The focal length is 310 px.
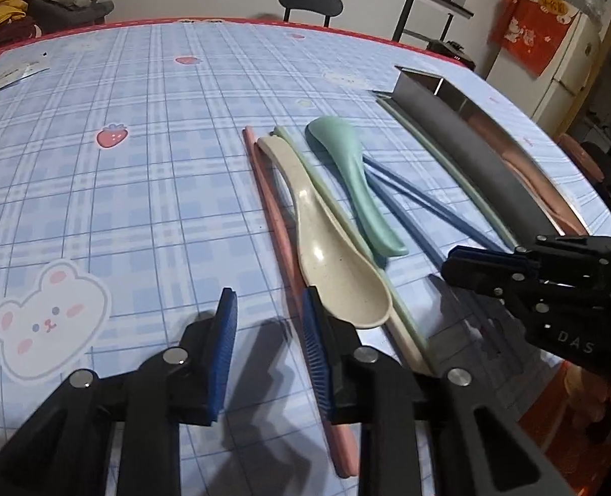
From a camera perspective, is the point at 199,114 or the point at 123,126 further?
the point at 199,114

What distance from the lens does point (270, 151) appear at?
0.596 ft

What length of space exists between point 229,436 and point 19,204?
176mm

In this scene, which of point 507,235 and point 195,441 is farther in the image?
point 507,235

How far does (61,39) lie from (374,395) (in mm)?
551

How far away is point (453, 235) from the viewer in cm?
21.0

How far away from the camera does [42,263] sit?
0.379 feet

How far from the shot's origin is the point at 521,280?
0.133 m

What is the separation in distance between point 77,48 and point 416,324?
1.560 feet

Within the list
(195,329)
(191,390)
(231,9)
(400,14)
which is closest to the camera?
(191,390)

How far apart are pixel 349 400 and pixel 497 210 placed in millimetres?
256

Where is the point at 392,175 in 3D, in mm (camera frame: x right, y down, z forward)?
(67, -54, 225)

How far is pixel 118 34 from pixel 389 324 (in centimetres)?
48.5

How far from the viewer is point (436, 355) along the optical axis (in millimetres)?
149

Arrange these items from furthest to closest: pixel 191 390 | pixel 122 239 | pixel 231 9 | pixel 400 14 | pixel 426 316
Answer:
pixel 400 14 → pixel 231 9 → pixel 426 316 → pixel 122 239 → pixel 191 390

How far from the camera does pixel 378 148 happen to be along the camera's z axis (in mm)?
252

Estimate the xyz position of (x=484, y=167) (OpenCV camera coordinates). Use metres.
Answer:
(0.170, -0.071, 0.250)

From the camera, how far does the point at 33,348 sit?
93 millimetres

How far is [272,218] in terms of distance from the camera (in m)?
0.173

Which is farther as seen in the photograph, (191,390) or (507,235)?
(507,235)

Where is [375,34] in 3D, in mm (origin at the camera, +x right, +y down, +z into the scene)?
(385, -1049, 1261)

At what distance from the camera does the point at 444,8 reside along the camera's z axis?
47.90 inches

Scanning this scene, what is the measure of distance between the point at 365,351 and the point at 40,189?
198 millimetres
